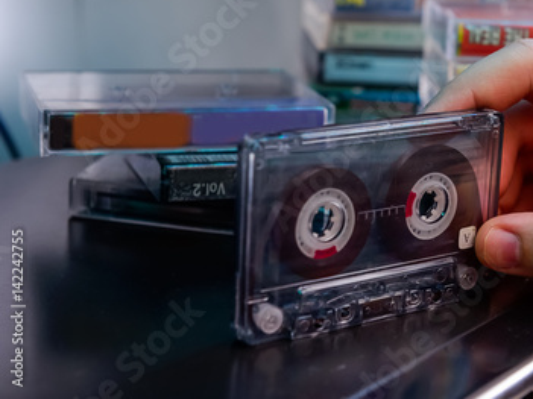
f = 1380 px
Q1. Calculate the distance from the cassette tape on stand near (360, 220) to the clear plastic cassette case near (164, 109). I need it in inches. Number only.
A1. 4.2

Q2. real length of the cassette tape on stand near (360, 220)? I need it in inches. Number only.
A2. 3.6

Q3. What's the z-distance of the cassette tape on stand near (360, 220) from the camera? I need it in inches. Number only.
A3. 16.9

